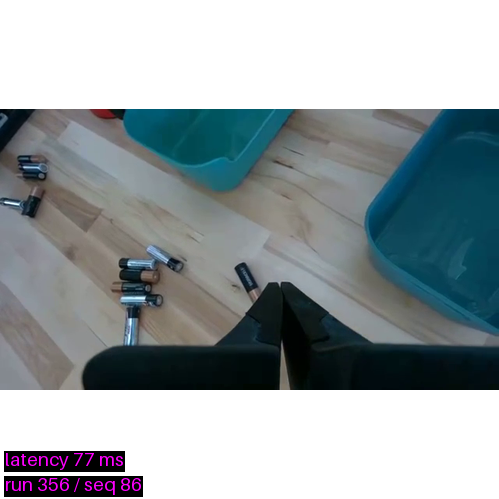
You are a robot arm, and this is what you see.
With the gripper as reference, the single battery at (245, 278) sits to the left.
